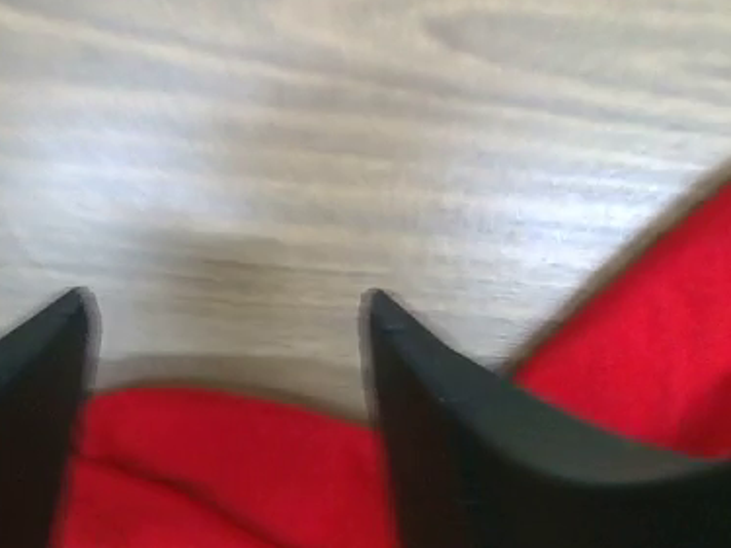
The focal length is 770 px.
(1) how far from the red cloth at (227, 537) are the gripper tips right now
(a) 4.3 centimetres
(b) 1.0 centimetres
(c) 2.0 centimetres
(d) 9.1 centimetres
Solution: d
